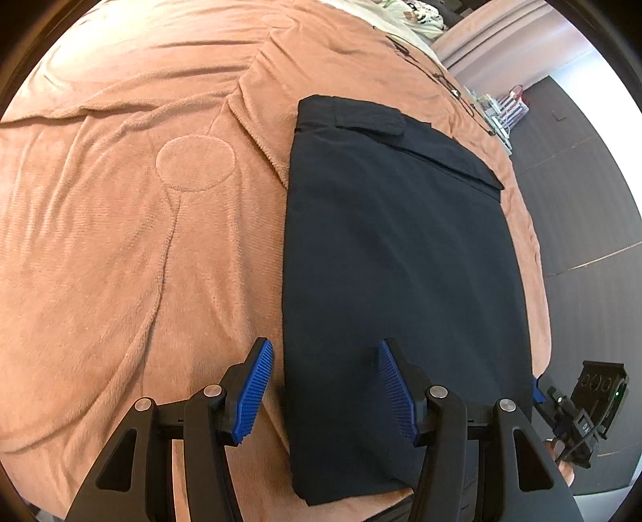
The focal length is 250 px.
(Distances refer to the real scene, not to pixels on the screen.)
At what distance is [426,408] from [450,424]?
11 mm

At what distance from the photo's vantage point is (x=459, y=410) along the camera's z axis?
0.191ft

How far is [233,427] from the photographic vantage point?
0.059 metres

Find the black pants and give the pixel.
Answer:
[401,261]

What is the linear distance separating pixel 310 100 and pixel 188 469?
24.1cm

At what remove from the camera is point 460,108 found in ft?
1.454

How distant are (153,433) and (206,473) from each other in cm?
2.4

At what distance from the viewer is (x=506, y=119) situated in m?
0.987

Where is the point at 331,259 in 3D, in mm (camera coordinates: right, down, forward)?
(5, -10, 129)

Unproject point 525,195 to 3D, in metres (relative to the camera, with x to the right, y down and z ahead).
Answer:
(1.239, -0.505, 1.072)

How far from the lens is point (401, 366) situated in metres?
0.087

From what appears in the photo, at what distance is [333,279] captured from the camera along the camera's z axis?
0.127 meters

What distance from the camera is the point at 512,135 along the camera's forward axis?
1.078 m

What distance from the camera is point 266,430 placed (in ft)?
0.345

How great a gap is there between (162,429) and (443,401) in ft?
0.292
